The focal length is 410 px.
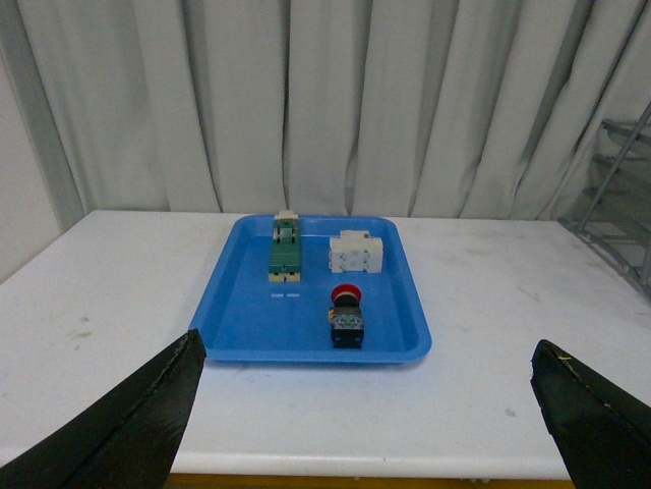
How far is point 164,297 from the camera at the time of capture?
0.540 meters

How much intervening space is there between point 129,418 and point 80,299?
0.549 m

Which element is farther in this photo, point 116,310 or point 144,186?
point 144,186

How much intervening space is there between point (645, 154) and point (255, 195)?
611 mm

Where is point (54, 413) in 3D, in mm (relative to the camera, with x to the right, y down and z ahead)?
(-259, 156, 385)

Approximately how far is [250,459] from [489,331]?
31.4 cm

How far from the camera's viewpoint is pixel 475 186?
0.711 meters

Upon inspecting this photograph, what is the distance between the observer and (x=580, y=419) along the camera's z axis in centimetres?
8.3

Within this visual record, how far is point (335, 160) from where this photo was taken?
0.679m

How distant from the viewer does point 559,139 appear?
656mm

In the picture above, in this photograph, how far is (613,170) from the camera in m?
0.628

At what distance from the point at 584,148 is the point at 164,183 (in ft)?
2.353

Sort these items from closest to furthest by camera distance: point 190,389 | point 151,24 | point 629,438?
1. point 629,438
2. point 190,389
3. point 151,24

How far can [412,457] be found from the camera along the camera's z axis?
354 millimetres

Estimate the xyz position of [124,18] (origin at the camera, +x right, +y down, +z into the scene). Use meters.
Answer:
(-0.283, -0.327, 0.569)

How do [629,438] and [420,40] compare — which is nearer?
[629,438]

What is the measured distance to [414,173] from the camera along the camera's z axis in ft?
2.313

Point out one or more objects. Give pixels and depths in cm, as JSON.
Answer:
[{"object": "blue tray", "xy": [244, 315], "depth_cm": 51.1}, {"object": "button", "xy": [346, 315], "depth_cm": 46.3}]
